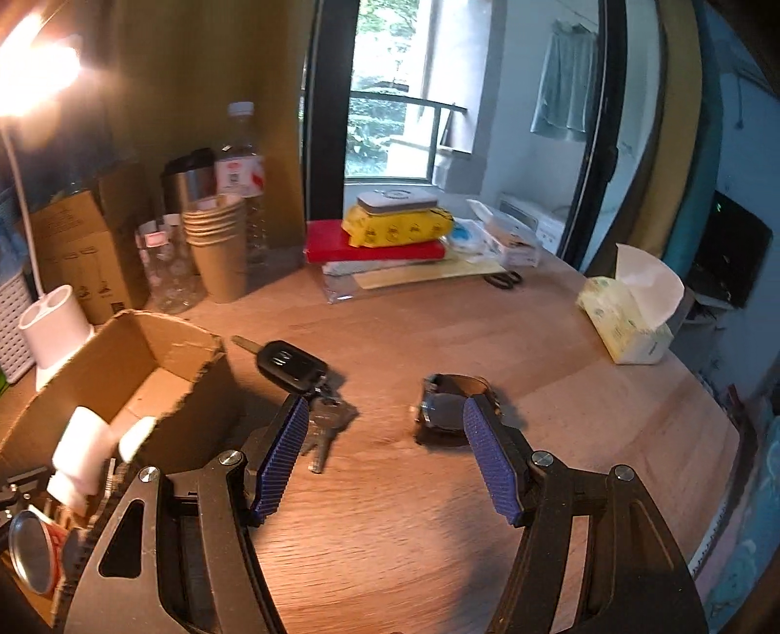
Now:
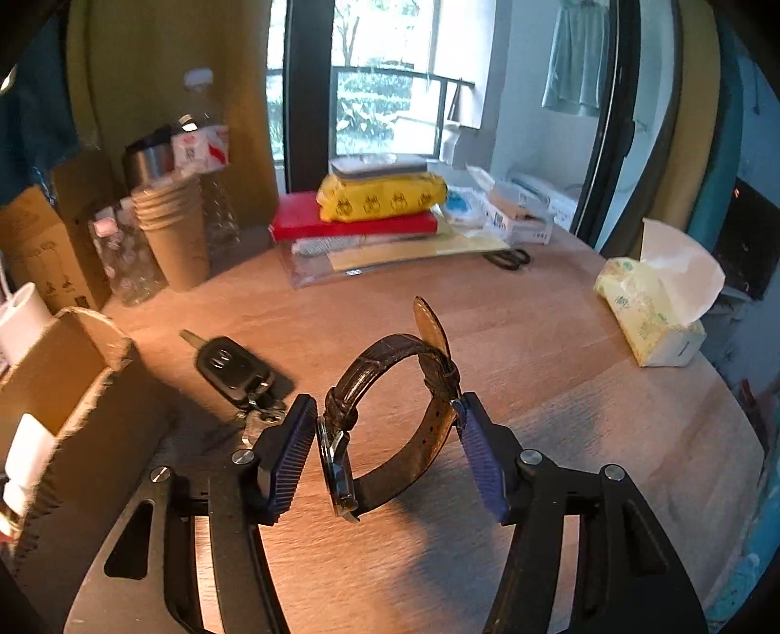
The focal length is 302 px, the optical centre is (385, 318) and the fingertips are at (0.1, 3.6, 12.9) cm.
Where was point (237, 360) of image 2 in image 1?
[298, 358]
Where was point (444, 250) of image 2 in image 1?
[452, 274]
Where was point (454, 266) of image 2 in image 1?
[460, 286]
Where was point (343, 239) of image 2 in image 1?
[367, 263]
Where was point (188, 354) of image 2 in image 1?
[241, 356]
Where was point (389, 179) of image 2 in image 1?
[407, 212]
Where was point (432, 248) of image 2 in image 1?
[441, 271]
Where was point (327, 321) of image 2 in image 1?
[363, 330]
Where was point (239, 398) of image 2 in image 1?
[304, 387]
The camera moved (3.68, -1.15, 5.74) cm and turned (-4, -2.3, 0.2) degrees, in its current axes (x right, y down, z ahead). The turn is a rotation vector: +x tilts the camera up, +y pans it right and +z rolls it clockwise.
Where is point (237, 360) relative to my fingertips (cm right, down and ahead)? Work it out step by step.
Same point in image 1: (298, 358)
Lens distortion: too large to triangulate
Depth ≈ 18.0 cm
Right of the camera ≈ -9.7 cm
Down from the camera ≈ 2.7 cm
From the fingertips = (right, down, depth) - fingertips = (-9.7, 2.7, 18.0) - (0.1, 3.6, 12.9) = (-9.8, -0.9, 5.1) cm
Between the fingers? no
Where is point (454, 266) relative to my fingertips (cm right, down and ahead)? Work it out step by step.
Same point in image 1: (460, 286)
Lens distortion: small
With the camera's turn undone = (460, 286) rotated by (4, 2.3, -0.2) degrees = (474, 264)
Parallax in x = 474 - 454 = 20 px
Pixels from centre = 474 - 385 = 89 px
Depth = (focal length · move right - pixels from centre · move ahead) / parallax = (302 · 3.68 - 89 · 5.74) / 20 = (1111.36 - 510.86) / 20 = 600.5 / 20 = 30.0 cm
Right of the camera ≈ 7.0 cm
Down from the camera ≈ -5.3 cm
From the fingertips = (right, down, depth) - fingertips = (7.0, -5.3, 30.0) - (0.1, 3.6, 12.9) = (6.9, -8.9, 17.1) cm
Between the fingers? no
